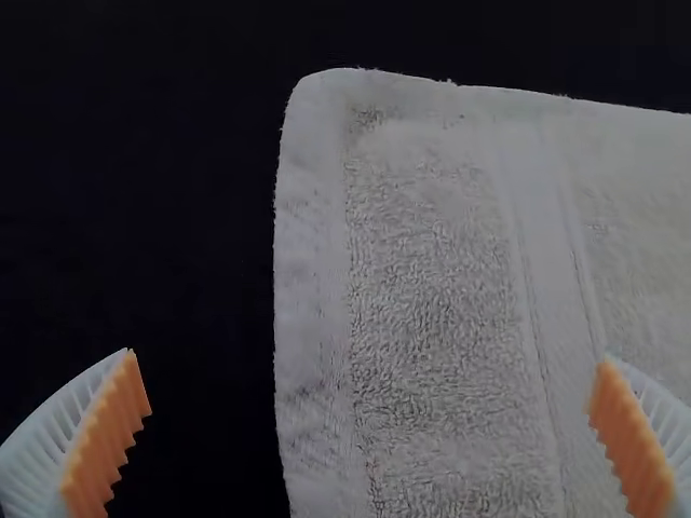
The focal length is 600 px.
Measured from the camera, the closer of the surface at (126, 218) and the surface at (176, 53) is the surface at (126, 218).
The z-distance from the camera to the surface at (275, 69) is 19.0 centimetres.
The depth of the surface at (99, 83) is 17.9 centimetres.
The front-to-back separation from the surface at (292, 281) back to the surface at (158, 19) is 3.8 centimetres.
